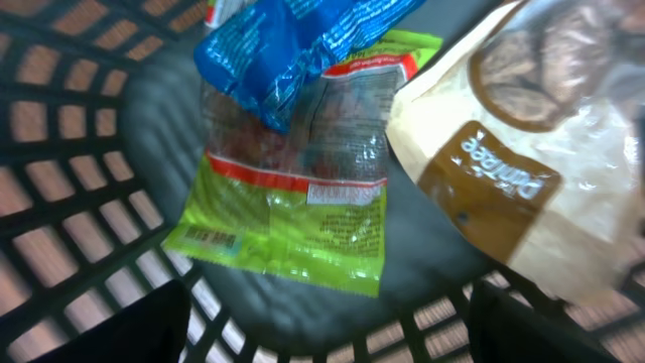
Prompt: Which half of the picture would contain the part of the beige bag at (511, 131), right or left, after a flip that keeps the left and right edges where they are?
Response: right

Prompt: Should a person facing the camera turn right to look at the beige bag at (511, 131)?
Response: no

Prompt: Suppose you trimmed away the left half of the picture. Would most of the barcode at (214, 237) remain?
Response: no

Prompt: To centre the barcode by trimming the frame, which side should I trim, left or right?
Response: right

